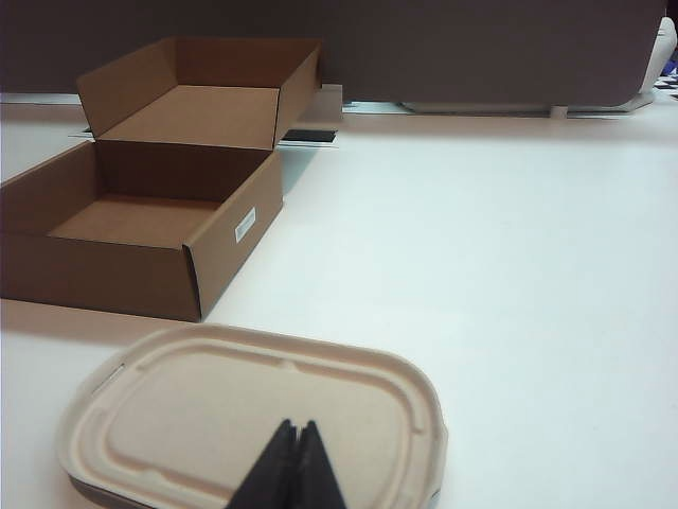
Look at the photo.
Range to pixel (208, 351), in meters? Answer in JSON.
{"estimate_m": 0.317}
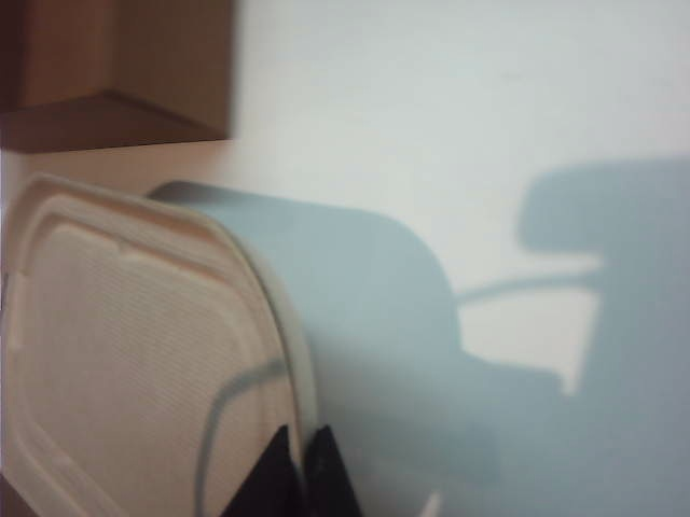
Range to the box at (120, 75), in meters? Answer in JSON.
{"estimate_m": 0.179}
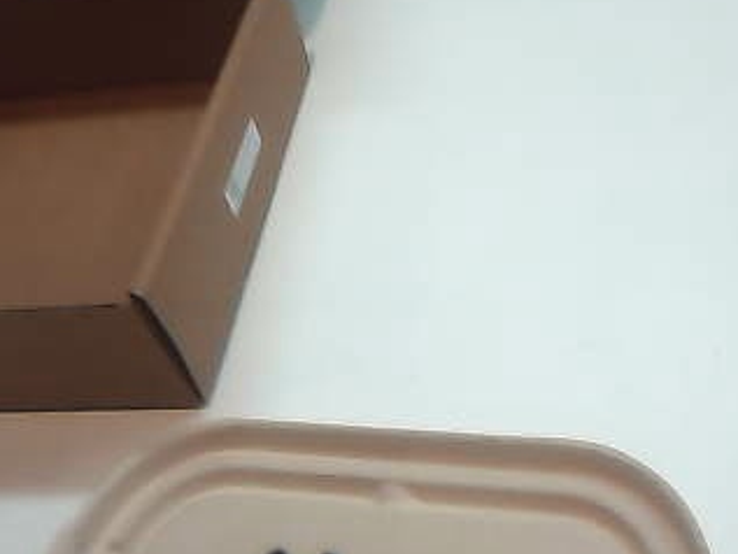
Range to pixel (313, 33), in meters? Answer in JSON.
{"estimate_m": 0.510}
